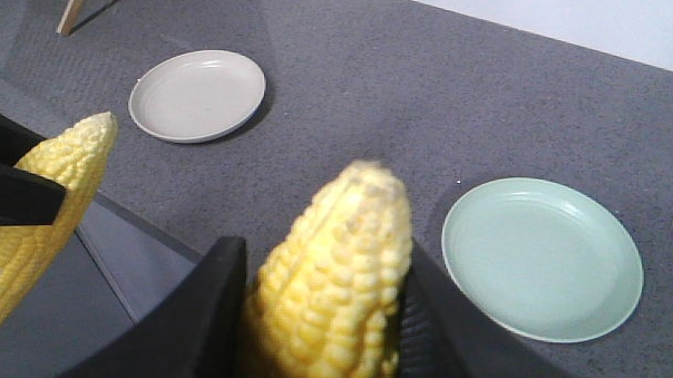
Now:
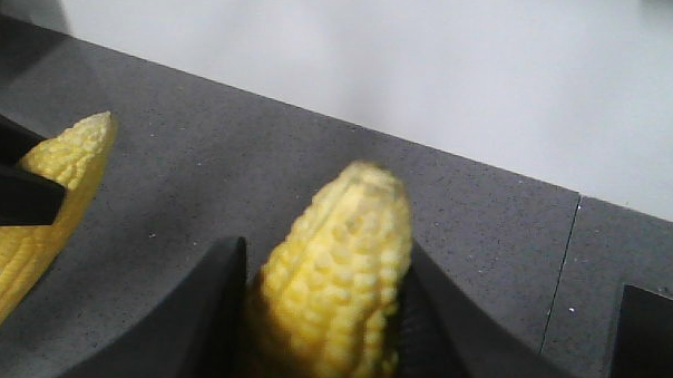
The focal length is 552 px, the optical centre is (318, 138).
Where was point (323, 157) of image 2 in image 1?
[478, 49]
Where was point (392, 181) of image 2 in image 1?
moved
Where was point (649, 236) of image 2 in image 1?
out of view
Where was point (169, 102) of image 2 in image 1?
[339, 4]
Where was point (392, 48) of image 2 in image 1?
out of view
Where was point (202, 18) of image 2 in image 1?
out of view
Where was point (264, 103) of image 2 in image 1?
[420, 9]
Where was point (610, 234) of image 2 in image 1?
out of view
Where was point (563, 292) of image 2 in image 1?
out of view
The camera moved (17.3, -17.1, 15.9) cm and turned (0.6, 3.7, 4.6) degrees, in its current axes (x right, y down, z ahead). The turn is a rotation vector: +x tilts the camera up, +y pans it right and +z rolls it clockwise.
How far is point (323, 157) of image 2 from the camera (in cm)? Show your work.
In image 1: (478, 49)
Lens distortion: small
With the camera's turn undone = (478, 49) rotated by (-0.6, -3.7, -4.6) degrees = (433, 45)
Shift in y = 45 − 157 = -112 px
Pixels from centre = 45 − 138 = -93 px
Depth = (focal length × move down − pixels from centre × move ahead) ÷ shift = (552 × (-17.1) − (-93) × 15.9) ÷ (-112) = (-9439.2 − (-1478.7)) ÷ (-112) = -7960.5 ÷ (-112) = 71.1 cm
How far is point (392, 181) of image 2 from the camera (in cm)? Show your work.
In image 1: it moved, so can't triangulate
Estimated depth ≈ 10.8 cm
